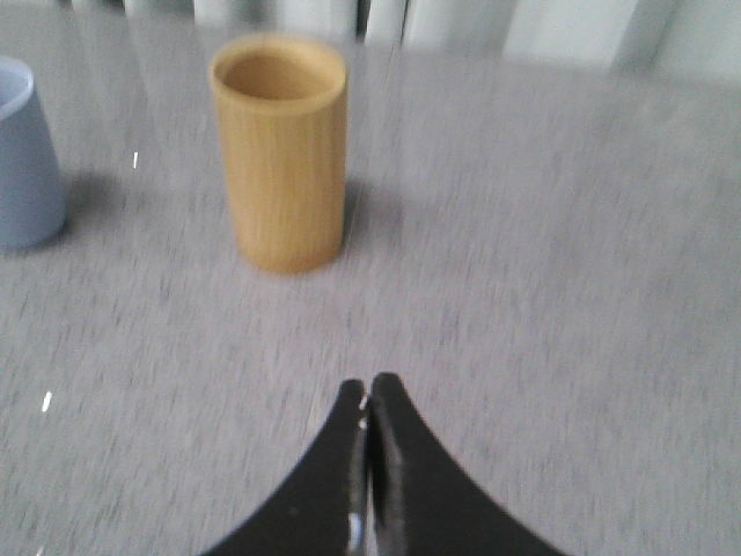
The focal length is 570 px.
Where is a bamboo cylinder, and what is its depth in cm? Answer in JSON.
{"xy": [279, 87], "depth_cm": 37.5}
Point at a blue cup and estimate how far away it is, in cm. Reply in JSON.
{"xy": [31, 190], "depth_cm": 37.0}
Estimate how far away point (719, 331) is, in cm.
38.4
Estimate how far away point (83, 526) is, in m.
0.27
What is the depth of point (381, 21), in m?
0.65
